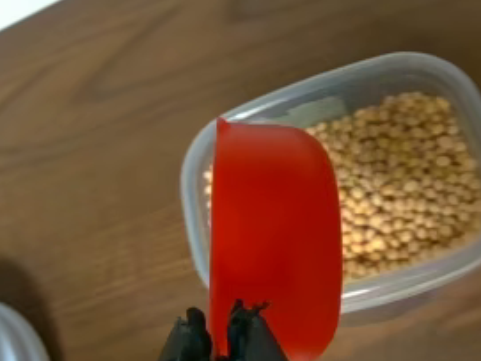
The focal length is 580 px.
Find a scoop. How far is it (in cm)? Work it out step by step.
Location: (274, 216)
Edges: (212, 240), (340, 243)
Size in the image = √((340 - 212)² + (243 - 240)²) = 128 px
Physical size ≈ 2.5 cm
Depth = focal length × physical size / size in the image = 580 × 2.5 / 128 = 11.3 cm
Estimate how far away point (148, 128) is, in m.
0.431
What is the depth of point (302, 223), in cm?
11.1
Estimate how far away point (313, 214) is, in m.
0.112
